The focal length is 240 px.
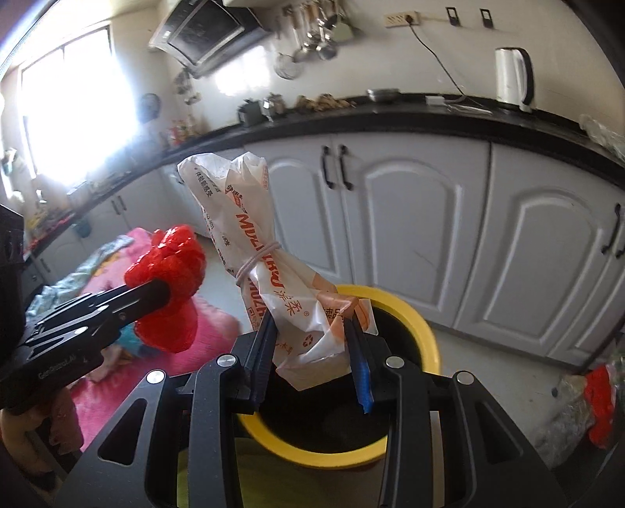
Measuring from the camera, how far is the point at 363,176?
58.4 centimetres

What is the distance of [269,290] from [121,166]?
95.42 inches

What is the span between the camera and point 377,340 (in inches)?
3.61

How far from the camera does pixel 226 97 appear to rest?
4.658 feet

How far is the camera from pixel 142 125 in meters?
1.630

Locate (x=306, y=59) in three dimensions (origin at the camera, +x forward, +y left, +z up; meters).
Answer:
(0.931, 0.021, 1.026)

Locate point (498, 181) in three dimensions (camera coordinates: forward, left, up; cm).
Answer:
(36.3, -38.7, 15.5)

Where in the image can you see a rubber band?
(258, 258)

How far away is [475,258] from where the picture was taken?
0.500 meters

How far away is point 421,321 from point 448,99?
0.893 m

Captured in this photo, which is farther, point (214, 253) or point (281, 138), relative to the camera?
point (214, 253)

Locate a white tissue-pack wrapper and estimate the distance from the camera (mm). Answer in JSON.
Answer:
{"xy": [250, 219], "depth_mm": 136}

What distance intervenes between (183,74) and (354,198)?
219.8cm

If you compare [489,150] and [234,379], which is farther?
[489,150]

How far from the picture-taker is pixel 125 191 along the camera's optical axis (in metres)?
1.355

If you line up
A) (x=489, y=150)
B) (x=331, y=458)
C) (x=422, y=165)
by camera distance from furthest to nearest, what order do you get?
(x=422, y=165) → (x=489, y=150) → (x=331, y=458)

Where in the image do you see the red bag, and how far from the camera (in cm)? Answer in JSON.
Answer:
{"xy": [172, 281], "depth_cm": 13.7}

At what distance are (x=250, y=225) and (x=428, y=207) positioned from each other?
50.6 cm

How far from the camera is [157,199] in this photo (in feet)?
5.192

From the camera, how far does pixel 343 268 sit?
86.1 centimetres
